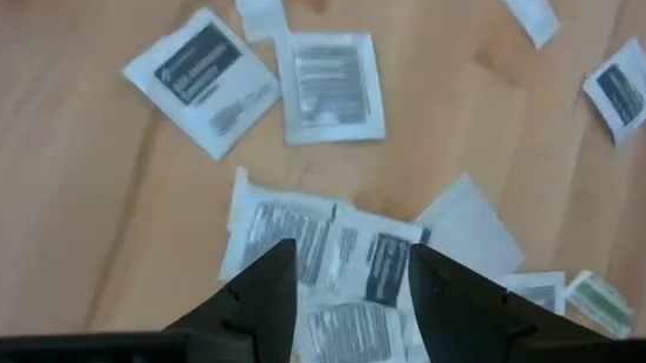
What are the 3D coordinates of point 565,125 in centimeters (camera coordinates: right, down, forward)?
(15.0, -3.5, 23.3)

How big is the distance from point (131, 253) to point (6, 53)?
0.099m

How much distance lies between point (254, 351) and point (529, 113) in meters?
0.224

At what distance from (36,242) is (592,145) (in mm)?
307

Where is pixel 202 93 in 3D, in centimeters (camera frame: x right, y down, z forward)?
(-5.6, -4.1, 17.6)

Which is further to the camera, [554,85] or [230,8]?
[554,85]

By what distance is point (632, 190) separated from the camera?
9.62 inches

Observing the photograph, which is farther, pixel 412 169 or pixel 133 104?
pixel 412 169

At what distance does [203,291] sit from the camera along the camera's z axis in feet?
0.576

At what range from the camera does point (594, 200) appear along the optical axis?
236 millimetres

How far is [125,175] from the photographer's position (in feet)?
0.555

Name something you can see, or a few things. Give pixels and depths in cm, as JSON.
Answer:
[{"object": "packets", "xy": [330, 86], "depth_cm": 19.3}]

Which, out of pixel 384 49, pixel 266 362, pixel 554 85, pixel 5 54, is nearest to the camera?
pixel 266 362

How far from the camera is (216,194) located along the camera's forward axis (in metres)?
0.179

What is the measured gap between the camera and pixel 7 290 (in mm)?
156

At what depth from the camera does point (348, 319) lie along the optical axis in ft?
0.622

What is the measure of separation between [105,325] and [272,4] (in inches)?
6.63

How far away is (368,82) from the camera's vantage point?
19.8 centimetres
